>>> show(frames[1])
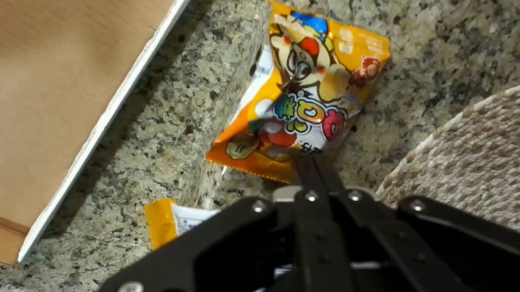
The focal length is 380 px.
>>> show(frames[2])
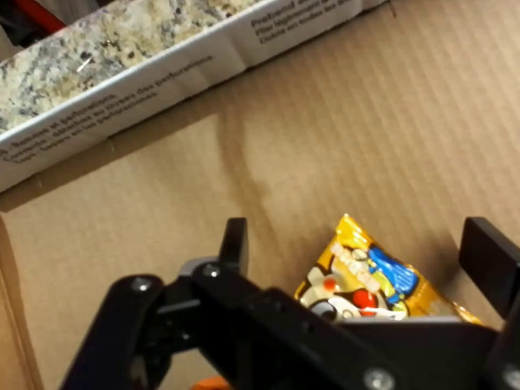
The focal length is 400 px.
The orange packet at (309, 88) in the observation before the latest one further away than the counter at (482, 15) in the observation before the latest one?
No
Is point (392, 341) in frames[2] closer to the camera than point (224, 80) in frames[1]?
Yes
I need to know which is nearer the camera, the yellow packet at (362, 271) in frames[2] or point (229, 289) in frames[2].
Point (229, 289) in frames[2]
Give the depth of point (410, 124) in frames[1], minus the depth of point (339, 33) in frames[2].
9 cm
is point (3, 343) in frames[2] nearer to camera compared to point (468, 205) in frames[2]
No
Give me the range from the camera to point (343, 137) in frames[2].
18 cm
